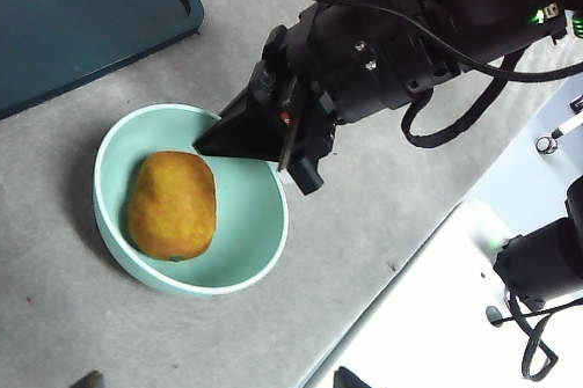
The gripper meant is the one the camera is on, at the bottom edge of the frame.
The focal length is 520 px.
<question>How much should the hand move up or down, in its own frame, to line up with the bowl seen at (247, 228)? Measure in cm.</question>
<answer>3.2 centimetres down.</answer>
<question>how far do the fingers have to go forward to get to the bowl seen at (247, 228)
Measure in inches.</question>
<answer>8.9 inches.</answer>
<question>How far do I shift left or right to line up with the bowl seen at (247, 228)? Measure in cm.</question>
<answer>1.6 centimetres right.</answer>
